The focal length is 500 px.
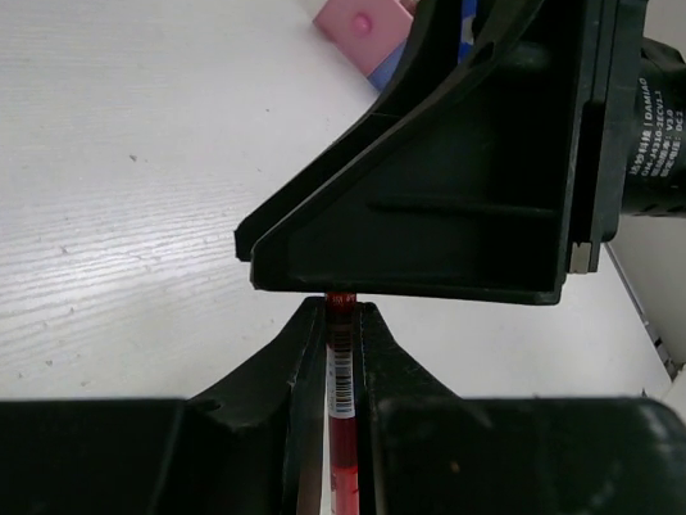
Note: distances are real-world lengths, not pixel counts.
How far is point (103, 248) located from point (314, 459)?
0.801ft

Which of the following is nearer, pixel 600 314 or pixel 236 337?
pixel 236 337

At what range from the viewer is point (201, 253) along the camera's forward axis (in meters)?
0.326

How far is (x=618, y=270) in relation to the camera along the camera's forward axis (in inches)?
26.74

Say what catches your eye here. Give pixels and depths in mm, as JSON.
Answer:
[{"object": "pink tray", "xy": [377, 10], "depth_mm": 435}, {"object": "pen", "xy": [343, 383], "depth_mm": 133}]

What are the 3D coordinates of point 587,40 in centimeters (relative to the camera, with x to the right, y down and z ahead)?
(6.1, -5.4, 12.2)

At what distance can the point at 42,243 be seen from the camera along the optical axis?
27.5 cm

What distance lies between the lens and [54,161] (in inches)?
11.56

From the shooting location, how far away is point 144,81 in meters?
0.346

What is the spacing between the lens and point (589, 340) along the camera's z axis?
549 millimetres

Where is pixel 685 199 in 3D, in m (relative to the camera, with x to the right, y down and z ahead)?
(0.120, -0.020, 0.170)

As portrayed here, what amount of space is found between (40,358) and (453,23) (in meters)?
0.246

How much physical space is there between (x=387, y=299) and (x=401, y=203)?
27.7cm

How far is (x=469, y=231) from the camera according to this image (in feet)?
0.442

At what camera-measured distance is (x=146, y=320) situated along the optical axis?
0.957 ft

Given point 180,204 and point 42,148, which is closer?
point 42,148

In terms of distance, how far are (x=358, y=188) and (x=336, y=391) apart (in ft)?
0.175
